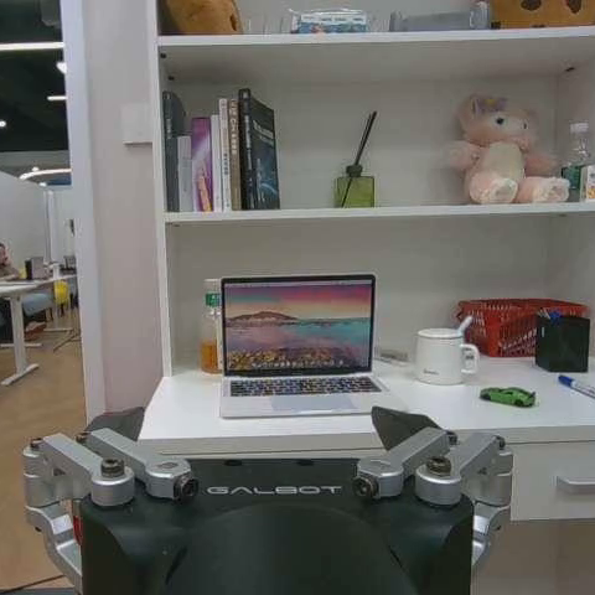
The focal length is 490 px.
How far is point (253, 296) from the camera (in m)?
0.936
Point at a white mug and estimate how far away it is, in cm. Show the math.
Pixel: (443, 362)
Edge pixels: (447, 329), (447, 384)
Size in pixels = 384 - 329 = 55 px
True size ≈ 10.5 cm
Distance from the camera = focal length * true size / size in pixels = 490 * 10.5 / 55 = 93.5 cm
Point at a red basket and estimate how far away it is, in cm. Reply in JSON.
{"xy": [502, 331], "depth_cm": 109.5}
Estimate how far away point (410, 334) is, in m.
1.268
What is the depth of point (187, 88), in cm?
117.7
